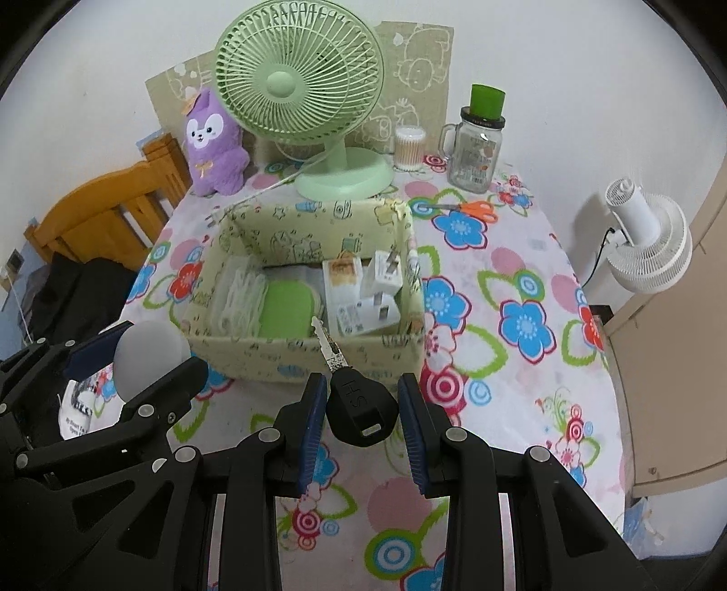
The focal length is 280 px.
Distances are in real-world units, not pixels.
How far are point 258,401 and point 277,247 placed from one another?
166 millimetres

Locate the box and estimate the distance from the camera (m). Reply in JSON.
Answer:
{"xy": [309, 355], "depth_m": 0.193}

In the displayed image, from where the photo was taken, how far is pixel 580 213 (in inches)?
22.56

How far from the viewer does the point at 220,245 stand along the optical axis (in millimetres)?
250

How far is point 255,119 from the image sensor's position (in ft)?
0.894

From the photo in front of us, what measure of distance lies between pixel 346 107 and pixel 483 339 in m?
0.302

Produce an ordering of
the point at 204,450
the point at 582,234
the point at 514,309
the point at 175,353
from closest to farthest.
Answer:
the point at 175,353
the point at 204,450
the point at 514,309
the point at 582,234

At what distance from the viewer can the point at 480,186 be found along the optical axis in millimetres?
399

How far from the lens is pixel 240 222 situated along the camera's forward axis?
0.272 metres

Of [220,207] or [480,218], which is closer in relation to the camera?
[480,218]

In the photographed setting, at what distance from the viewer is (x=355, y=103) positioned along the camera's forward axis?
0.255m

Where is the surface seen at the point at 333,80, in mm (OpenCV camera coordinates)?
(-30, -241, 218)

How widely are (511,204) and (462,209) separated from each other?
0.338 feet

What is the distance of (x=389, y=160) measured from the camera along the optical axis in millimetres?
479

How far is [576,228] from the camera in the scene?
0.619m

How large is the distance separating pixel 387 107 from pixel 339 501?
590 mm

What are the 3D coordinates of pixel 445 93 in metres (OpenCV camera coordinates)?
(0.154, -0.399, 0.381)

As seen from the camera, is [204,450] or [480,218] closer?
[204,450]

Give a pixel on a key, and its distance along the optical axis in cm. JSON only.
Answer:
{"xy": [361, 405], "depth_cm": 11.5}
